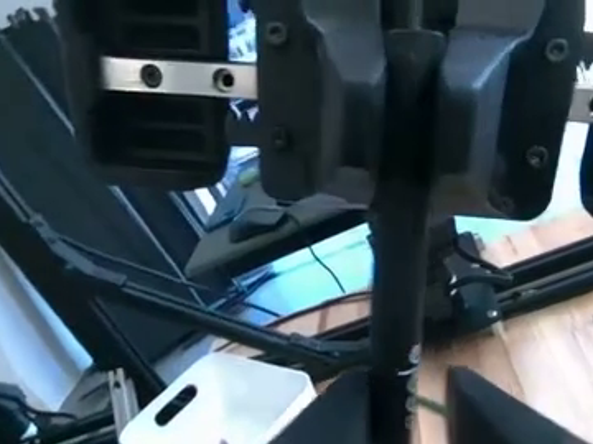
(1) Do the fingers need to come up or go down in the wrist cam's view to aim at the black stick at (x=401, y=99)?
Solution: up
